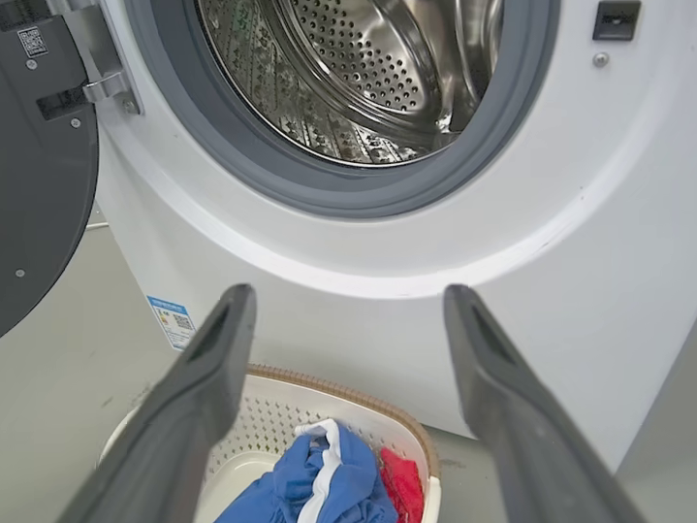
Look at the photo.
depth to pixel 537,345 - 43 centimetres
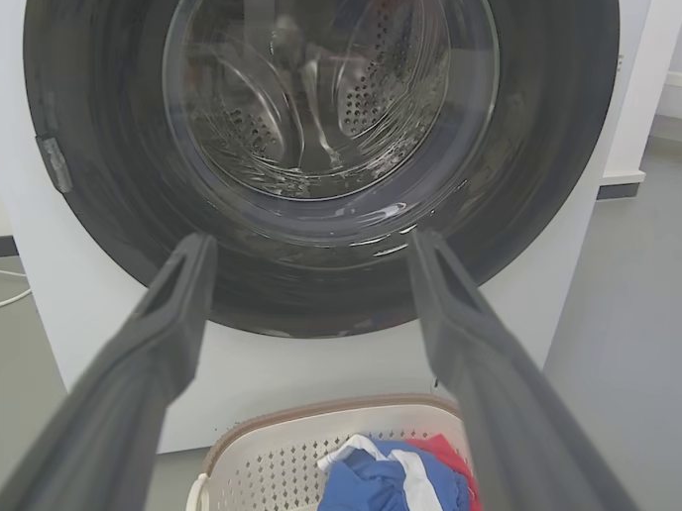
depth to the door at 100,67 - 36 centimetres
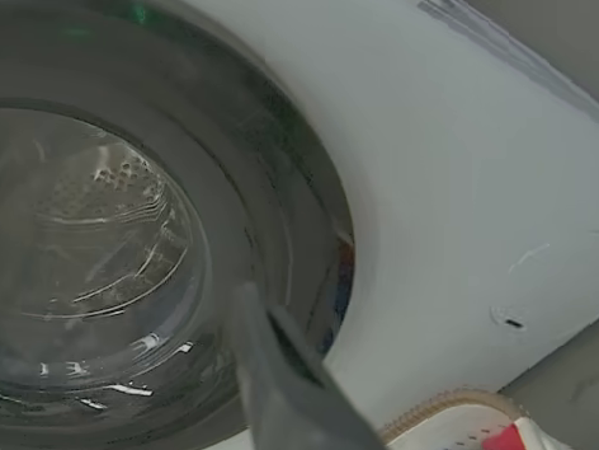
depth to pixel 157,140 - 41 centimetres
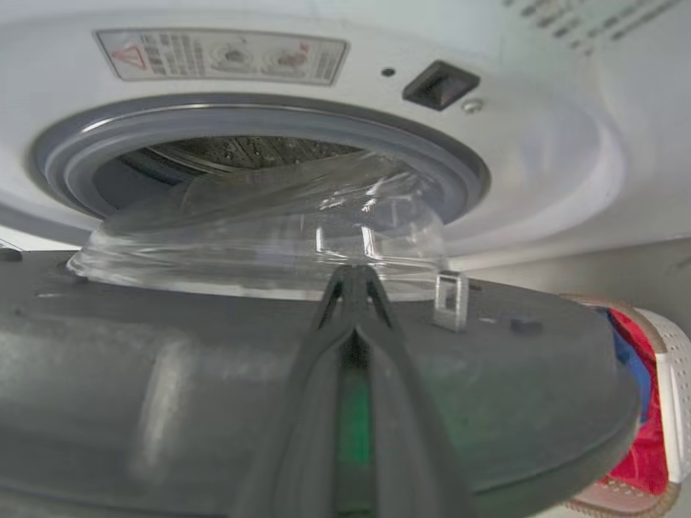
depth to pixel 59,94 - 13 centimetres
